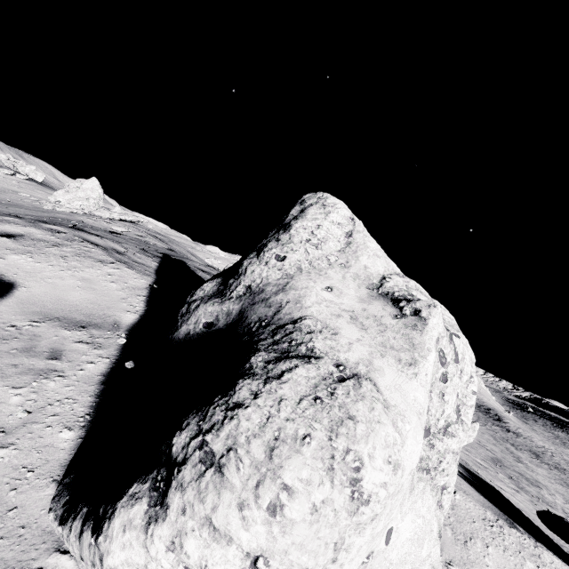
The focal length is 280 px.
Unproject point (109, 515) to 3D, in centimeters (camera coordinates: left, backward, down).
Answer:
(74, -121, 98)

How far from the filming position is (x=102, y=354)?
3.25 m

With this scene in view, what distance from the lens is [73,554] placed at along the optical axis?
147 cm

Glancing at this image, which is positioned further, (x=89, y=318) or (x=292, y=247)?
(x=89, y=318)

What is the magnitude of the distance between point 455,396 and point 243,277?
176 centimetres

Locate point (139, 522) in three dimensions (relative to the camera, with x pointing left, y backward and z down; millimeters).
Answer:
(589, -1152, 963)

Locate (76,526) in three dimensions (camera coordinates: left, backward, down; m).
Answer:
(1.00, -1.37, 1.16)

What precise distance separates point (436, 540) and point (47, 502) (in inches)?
92.6

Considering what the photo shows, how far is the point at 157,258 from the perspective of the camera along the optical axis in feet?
26.4

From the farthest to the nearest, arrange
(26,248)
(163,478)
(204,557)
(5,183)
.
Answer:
(5,183)
(26,248)
(163,478)
(204,557)

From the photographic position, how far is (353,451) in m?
1.12

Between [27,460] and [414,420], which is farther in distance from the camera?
[27,460]

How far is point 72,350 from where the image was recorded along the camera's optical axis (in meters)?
3.13

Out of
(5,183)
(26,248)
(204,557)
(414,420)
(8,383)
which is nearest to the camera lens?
(204,557)

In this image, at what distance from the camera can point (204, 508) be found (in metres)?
1.06

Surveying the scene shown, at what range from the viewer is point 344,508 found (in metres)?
1.07

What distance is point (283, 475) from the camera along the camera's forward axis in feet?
3.47

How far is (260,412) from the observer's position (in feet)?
4.03

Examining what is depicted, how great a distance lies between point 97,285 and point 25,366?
79.9 inches

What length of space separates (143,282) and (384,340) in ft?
15.2

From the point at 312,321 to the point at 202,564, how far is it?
1182 millimetres

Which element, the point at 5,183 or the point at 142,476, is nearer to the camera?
the point at 142,476

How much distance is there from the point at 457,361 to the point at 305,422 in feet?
4.16
